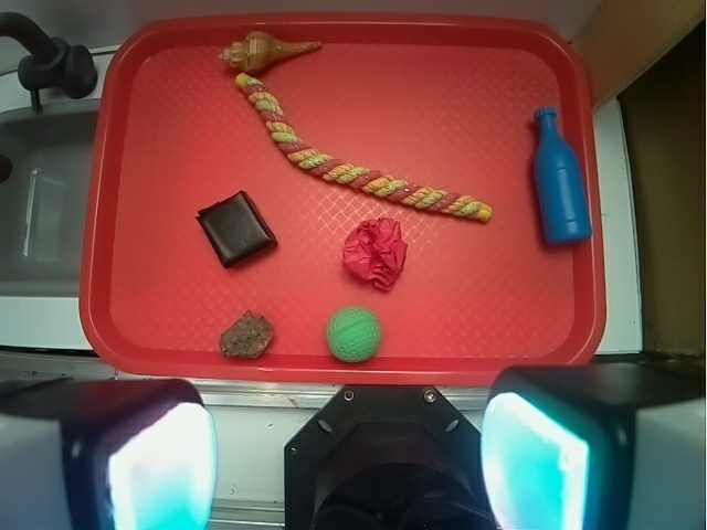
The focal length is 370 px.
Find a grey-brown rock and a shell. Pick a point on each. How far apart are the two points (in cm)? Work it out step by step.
Grey-brown rock: pixel (245, 335), depth ≈ 27.5 cm
Shell: pixel (264, 50), depth ≈ 29.1 cm
Offset across the image ≈ 23.0 cm
Depth offset = 29.1 - 27.5 = 1.6 cm
Total distance = sqrt(offset across the image^2 + depth offset^2) = sqrt(23.0^2 + 1.6^2) = 23.1 cm
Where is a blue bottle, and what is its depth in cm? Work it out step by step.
Pixel: (558, 176)
Edges: (535, 178), (580, 170)
Size in pixels = sqrt((580 - 535)^2 + (178 - 170)^2) = 46 px
Physical size ≈ 3.4 cm
Depth = focal length * physical size / size in pixels = 370 * 3.4 / 46 = 27.3 cm
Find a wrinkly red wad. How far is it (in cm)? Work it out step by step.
Pixel: (377, 253)
Edges: (361, 279), (392, 220)
Size in pixels = sqrt((392 - 361)^2 + (279 - 220)^2) = 67 px
Physical size ≈ 5.0 cm
Depth = focal length * physical size / size in pixels = 370 * 5.0 / 67 = 27.6 cm
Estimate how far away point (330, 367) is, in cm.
28.0
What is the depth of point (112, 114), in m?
0.292
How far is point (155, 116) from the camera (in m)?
0.303
